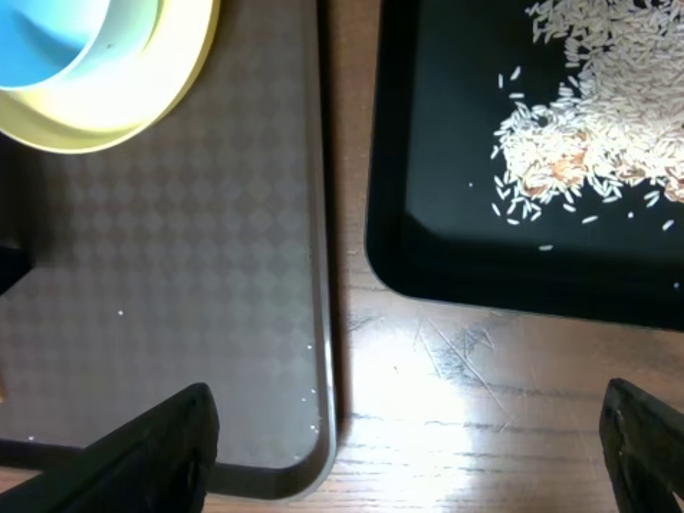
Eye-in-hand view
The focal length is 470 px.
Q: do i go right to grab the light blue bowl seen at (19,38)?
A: no
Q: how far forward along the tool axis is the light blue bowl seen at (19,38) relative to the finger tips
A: In the pointing direction, the distance still to close between the jaws and the light blue bowl seen at (19,38) is 21.1 centimetres.
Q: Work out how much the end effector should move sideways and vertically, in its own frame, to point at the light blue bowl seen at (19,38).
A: The sideways and vertical offset from the gripper's axis to the light blue bowl seen at (19,38) is 21.4 centimetres to the left and 7.3 centimetres up.
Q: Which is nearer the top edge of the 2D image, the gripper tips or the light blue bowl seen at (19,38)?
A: The light blue bowl seen at (19,38) is closer to the top edge than the gripper tips.
